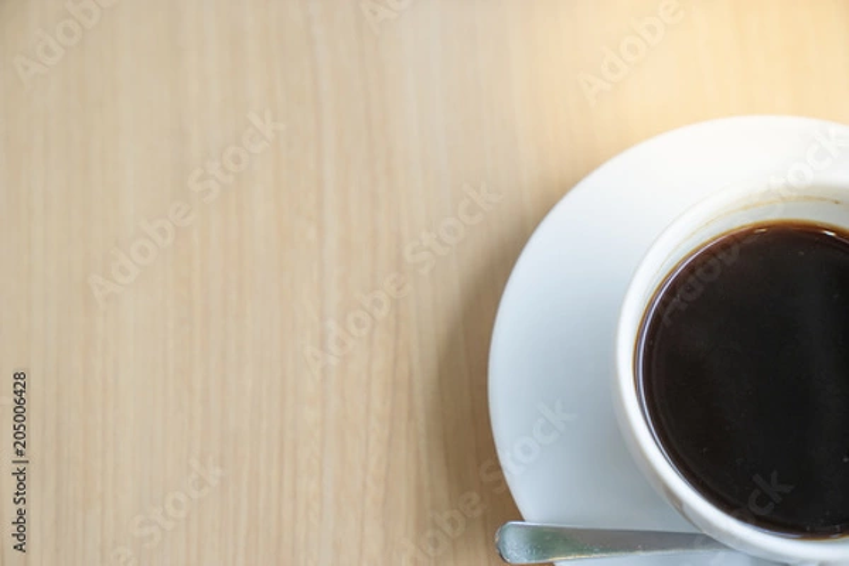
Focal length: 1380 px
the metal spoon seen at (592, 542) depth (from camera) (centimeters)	37.2
